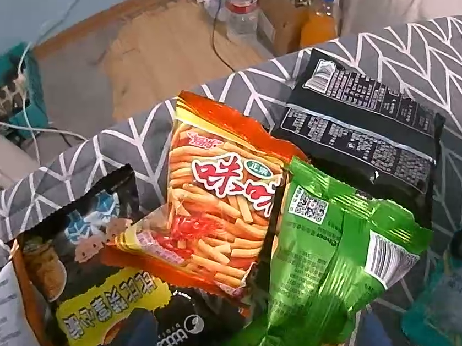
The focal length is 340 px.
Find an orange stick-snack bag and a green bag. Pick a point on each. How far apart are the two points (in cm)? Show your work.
Orange stick-snack bag: pixel (224, 161), depth ≈ 15.0 cm
Green bag: pixel (347, 246), depth ≈ 14.4 cm
Offset in the image plane ≈ 6.6 cm
Depth offset = 15.0 − 14.4 = 0.6 cm
Distance = √(offset in the image plane² + depth offset²) = √(6.6² + 0.6²) = 6.6 cm
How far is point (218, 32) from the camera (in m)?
1.034
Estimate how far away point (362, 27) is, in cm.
74.1
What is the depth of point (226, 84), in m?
0.212
